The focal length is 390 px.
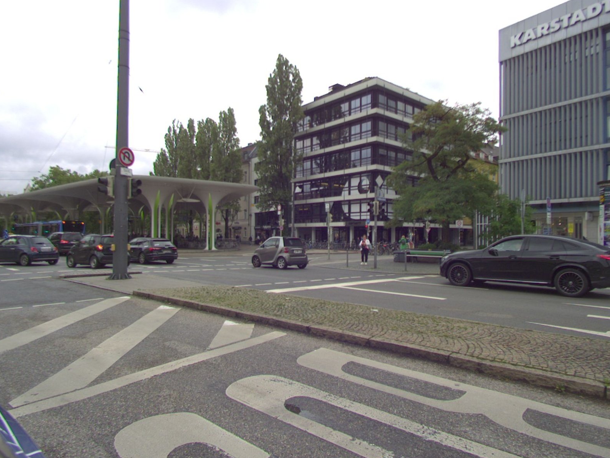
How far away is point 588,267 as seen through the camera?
961cm

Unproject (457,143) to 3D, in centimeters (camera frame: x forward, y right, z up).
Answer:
(1951, 775, 422)

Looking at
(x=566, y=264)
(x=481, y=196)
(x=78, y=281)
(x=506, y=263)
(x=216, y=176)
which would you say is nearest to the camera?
(x=566, y=264)

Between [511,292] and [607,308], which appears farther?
[511,292]

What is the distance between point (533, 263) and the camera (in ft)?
33.9

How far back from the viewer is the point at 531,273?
10.4m

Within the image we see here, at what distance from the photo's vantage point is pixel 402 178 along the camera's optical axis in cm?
2327

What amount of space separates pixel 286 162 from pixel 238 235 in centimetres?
2805

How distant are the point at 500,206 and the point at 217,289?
18954 mm

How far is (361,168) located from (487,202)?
3033 centimetres

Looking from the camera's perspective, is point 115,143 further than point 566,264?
Yes

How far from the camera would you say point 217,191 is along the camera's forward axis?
39.5 m

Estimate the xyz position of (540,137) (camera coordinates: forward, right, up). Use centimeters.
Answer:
(3390, 2084, 792)

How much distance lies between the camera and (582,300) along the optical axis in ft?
29.9

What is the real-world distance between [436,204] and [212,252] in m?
25.7

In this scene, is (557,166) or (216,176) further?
(216,176)

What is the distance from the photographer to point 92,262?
56.2ft

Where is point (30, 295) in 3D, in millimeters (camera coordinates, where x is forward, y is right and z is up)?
(9311, -6599, -1547)

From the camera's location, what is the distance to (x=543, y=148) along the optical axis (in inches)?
1304

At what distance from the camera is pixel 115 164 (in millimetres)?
12149

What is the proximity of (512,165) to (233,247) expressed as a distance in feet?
102

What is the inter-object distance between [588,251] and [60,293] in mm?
13106

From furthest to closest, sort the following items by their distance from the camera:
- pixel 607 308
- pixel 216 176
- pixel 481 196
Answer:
pixel 216 176 → pixel 481 196 → pixel 607 308
